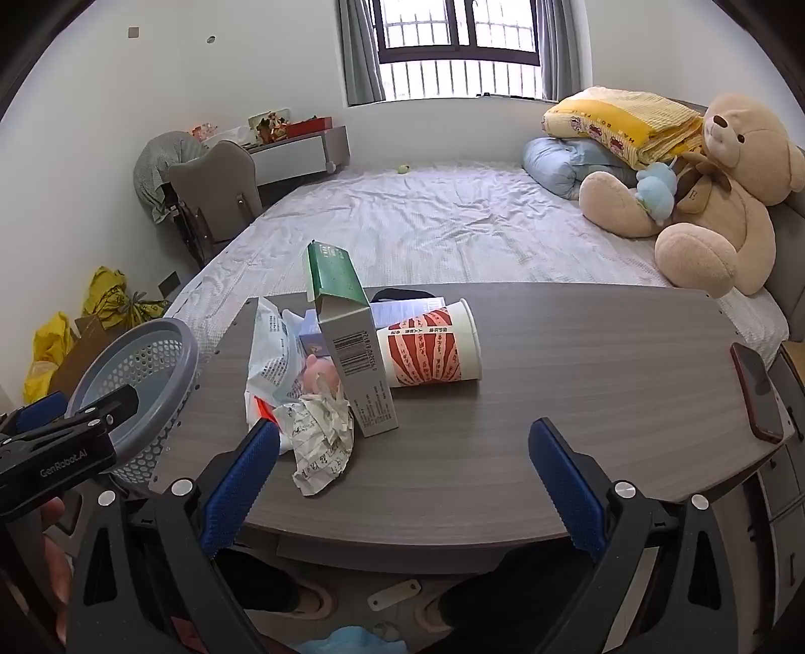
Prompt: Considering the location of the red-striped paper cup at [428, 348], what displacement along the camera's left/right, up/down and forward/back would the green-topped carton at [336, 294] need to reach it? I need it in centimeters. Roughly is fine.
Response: right: 6 cm; down: 3 cm; forward: 8 cm

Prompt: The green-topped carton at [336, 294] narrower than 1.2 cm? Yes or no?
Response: no

